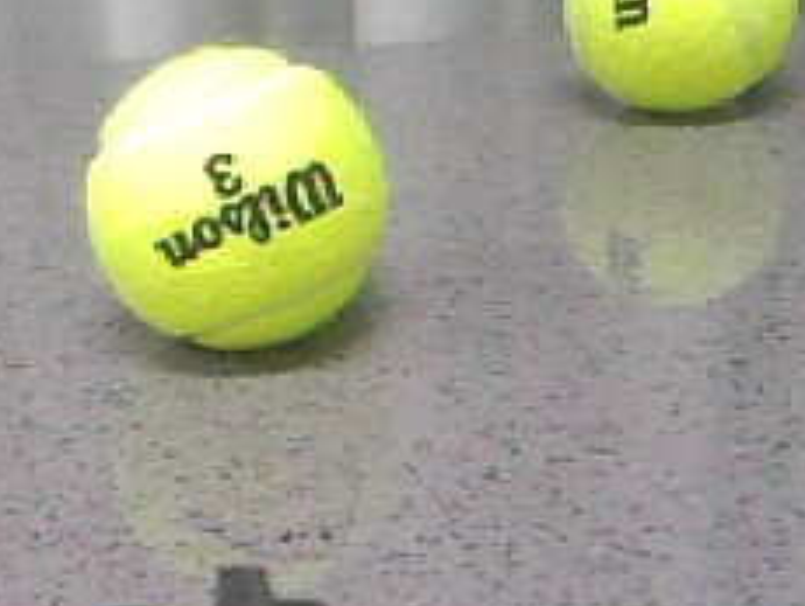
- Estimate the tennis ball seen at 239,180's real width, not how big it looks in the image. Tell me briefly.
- 6.4cm or so.
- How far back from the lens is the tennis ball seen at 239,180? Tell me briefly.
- Roughly 36.0cm.
